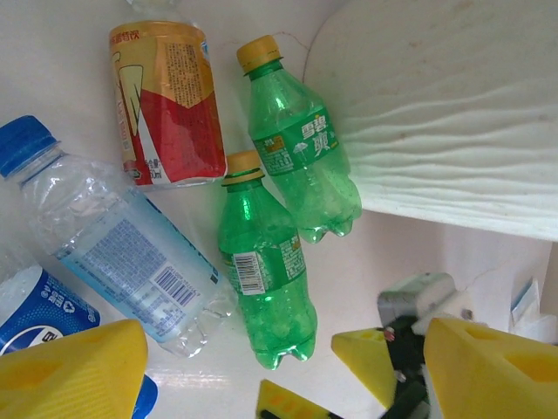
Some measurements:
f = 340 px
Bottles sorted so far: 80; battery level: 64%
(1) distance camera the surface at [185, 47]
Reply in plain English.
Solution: The depth at the surface at [185, 47] is 7.6 inches.
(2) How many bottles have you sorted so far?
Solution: 80 bottles
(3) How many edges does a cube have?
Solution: A cube has 12 edges.
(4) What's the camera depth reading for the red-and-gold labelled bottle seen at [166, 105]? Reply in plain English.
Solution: The estimated depth of the red-and-gold labelled bottle seen at [166, 105] from the camera is 7.4 inches.
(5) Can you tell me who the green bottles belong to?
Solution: No, I can't tell from a photo.
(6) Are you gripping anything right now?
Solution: No, I don't appear to be.
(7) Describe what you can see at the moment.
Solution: I see two green plastic bottles, clear bottles with blue labels and a red-and-gold container on a white surface, with yellow gripper fingers along the bottom.
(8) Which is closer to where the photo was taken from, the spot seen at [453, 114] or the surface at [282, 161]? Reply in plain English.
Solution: In the comparison between the spot seen at [453, 114] and the surface at [282, 161], the closer to the camera is the spot seen at [453, 114].
